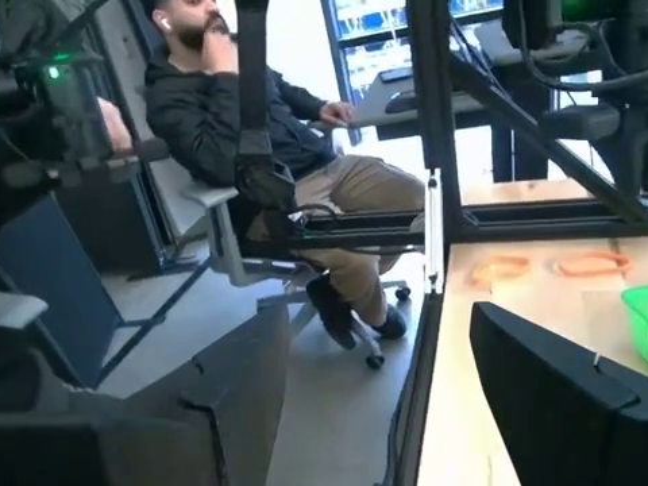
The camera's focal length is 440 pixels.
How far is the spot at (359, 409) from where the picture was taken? It's about 134cm away.
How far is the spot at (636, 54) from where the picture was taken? It's about 32cm away.
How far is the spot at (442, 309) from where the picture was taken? It's about 47cm away.
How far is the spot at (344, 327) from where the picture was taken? It's about 149cm away.
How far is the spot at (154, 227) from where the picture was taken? It's about 242cm away.
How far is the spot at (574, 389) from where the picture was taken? It's about 6cm away.
